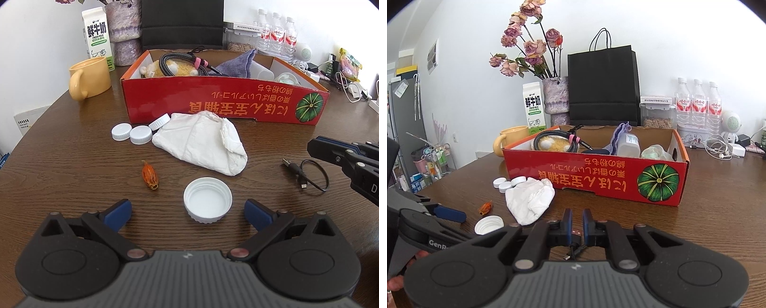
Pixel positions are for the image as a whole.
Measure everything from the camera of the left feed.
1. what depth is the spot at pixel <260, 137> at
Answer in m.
0.227 m
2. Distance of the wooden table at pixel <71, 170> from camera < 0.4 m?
Yes
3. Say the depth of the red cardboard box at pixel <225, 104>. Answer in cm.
23.1 cm
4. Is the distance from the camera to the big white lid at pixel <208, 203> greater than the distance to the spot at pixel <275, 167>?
No
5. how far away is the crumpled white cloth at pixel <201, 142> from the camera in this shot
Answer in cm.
19.6 cm
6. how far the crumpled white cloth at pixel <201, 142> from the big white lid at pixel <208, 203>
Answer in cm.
7.4 cm
